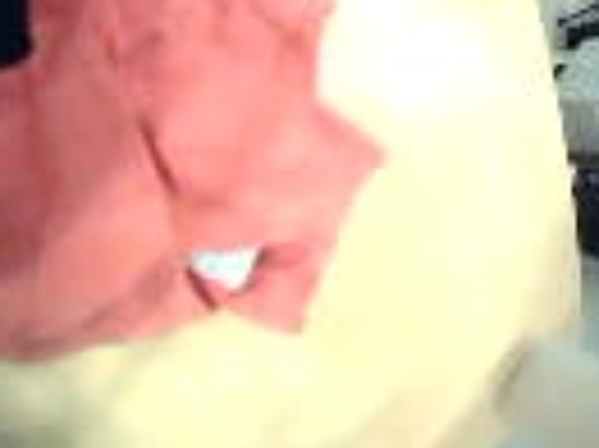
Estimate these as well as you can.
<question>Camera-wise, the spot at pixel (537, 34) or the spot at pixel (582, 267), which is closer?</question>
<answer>spot at pixel (537, 34)</answer>
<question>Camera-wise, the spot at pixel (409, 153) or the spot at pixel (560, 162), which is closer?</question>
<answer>spot at pixel (409, 153)</answer>
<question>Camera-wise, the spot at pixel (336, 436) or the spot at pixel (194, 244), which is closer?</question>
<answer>spot at pixel (194, 244)</answer>
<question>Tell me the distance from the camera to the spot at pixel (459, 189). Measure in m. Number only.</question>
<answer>0.286</answer>
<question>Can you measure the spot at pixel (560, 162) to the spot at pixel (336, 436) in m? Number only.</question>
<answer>0.399</answer>
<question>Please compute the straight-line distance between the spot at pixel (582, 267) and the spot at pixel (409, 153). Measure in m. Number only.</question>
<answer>1.297</answer>
